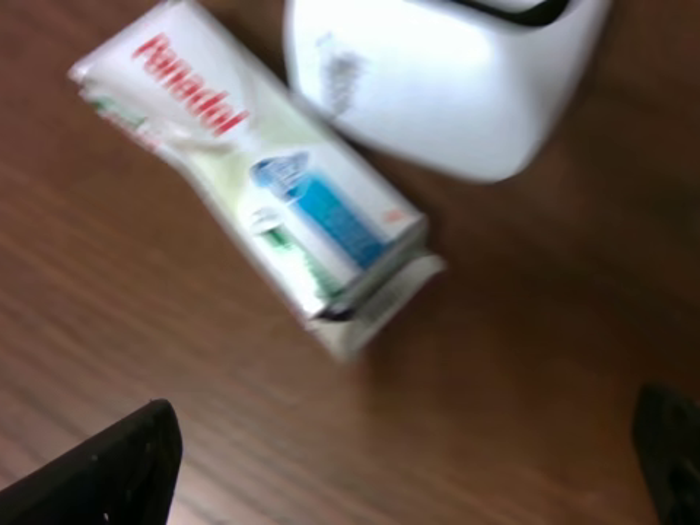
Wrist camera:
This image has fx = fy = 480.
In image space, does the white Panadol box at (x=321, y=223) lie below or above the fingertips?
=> above
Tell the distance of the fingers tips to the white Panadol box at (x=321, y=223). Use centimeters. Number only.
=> 8.0
